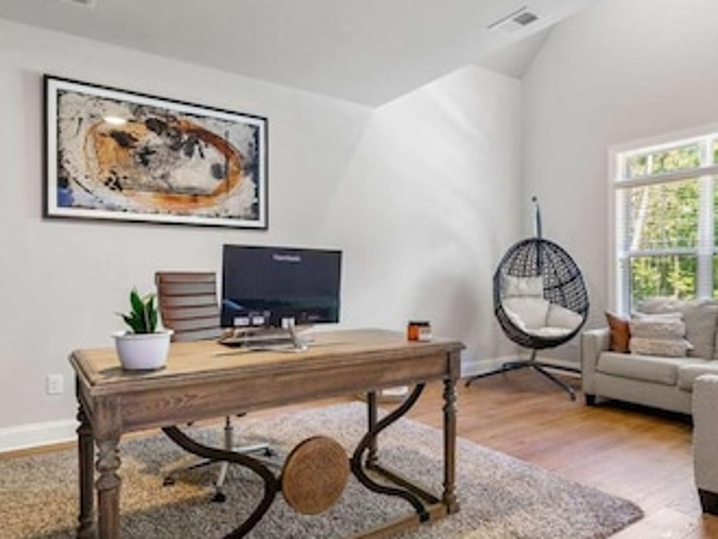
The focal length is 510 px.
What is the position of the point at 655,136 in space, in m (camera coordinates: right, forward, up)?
(2.61, 4.54, 1.16)

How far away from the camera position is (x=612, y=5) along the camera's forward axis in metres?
4.88

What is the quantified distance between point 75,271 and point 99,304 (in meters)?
0.24

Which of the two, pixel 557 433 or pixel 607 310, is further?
pixel 607 310

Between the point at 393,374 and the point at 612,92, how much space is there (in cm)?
428

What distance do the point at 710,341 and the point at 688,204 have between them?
50.7 inches

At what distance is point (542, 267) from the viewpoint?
17.0 feet

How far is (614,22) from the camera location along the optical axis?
4.88 m

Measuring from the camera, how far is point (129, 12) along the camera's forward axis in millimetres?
2831

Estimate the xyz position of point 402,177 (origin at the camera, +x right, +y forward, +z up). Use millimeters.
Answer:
(392, 4649, 826)

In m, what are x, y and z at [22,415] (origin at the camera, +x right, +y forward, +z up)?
(-1.93, 2.85, -0.84)

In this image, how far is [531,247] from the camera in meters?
5.23

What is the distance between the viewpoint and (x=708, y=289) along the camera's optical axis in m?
4.32

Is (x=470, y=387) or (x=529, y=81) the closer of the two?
(x=470, y=387)

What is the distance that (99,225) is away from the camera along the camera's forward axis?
312 centimetres

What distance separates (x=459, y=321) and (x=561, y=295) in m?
1.03

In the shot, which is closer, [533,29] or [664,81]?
[533,29]

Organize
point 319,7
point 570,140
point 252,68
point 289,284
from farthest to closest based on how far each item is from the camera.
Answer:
point 570,140, point 252,68, point 319,7, point 289,284

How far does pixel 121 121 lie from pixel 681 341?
414cm

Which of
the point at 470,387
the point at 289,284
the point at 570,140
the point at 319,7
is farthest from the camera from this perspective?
the point at 570,140

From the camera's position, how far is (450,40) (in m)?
3.22

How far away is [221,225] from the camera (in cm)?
354

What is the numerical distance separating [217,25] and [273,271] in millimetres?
1803
